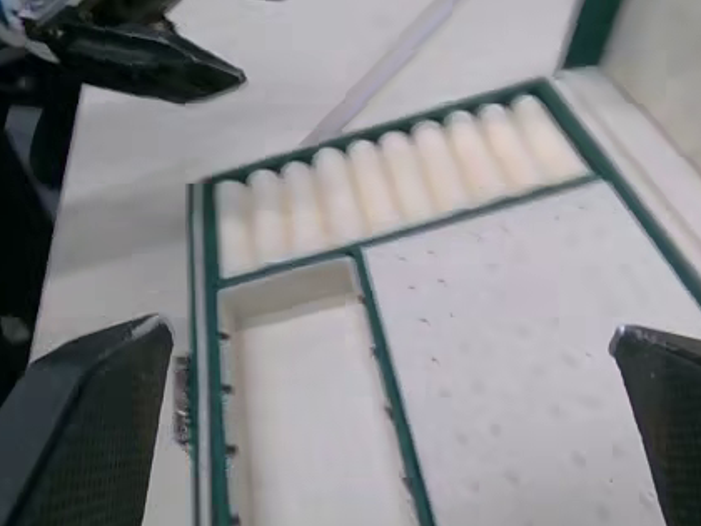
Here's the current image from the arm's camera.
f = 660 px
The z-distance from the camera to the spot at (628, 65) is 29.1 centimetres.
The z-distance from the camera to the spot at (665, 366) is 8.8 centimetres.
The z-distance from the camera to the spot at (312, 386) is 25.2 centimetres.
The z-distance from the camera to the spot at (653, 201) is 25.1 centimetres.
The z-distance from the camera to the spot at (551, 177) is 27.0 centimetres.
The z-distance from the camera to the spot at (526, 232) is 25.4 centimetres.
